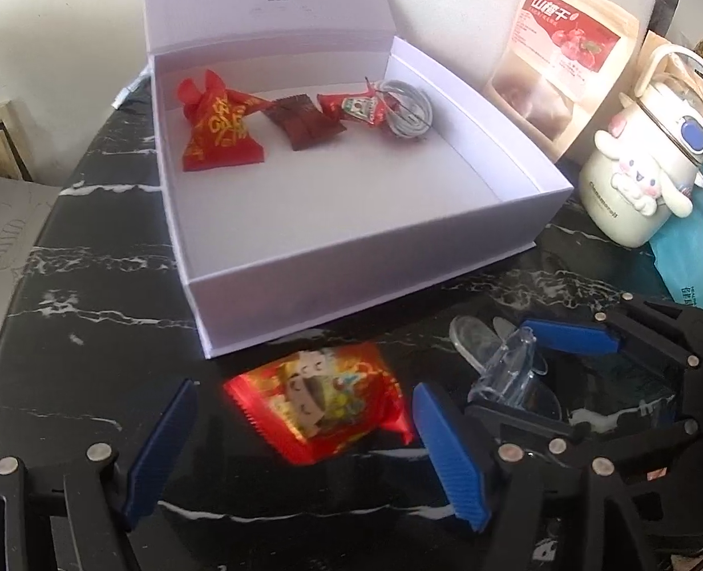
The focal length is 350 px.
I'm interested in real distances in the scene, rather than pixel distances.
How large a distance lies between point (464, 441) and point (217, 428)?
10.2 cm

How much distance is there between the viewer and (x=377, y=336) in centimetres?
17.1

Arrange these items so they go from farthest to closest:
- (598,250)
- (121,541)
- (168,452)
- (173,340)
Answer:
1. (598,250)
2. (173,340)
3. (168,452)
4. (121,541)

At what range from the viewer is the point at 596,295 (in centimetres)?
22.0

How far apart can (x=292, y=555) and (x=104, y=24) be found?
0.70 m

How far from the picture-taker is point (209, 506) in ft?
0.37

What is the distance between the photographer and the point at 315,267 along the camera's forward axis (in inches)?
4.96

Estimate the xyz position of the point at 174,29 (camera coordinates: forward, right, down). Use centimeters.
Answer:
(19.1, -12.9, -19.9)

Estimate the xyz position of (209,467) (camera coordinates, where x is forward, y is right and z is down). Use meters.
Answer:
(0.123, -0.057, 0.076)

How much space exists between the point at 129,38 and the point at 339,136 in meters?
0.48

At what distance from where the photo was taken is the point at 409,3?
0.861ft

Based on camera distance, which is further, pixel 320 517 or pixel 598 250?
pixel 598 250

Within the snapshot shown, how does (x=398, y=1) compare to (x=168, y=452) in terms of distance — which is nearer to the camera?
(x=168, y=452)

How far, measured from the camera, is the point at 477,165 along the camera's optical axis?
0.25m

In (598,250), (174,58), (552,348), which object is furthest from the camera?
(598,250)

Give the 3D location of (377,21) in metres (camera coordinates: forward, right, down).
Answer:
(0.258, 0.033, -0.243)

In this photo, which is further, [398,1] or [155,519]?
[398,1]

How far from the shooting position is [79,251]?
16.0 centimetres

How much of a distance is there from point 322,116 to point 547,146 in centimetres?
17.7

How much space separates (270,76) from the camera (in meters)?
0.26

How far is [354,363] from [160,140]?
0.449ft

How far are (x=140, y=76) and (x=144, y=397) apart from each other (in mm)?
284

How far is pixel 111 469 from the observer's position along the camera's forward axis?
2.31 inches
